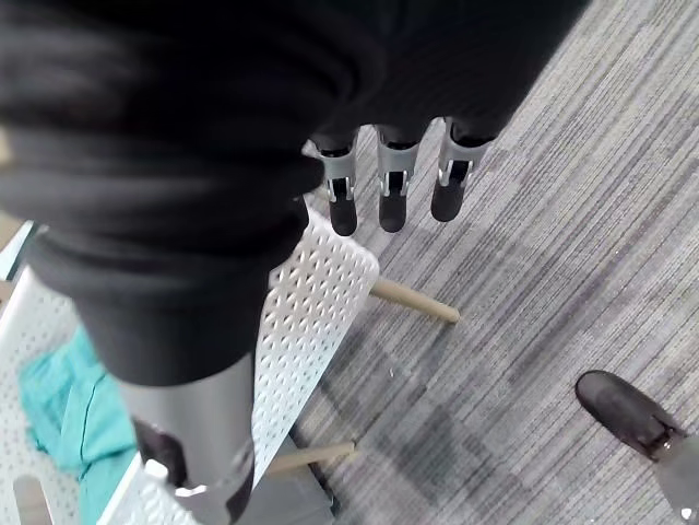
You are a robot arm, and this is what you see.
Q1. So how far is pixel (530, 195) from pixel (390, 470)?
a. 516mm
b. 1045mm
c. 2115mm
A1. a

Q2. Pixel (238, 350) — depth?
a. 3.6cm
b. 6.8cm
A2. b

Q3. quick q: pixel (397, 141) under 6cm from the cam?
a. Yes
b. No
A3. b

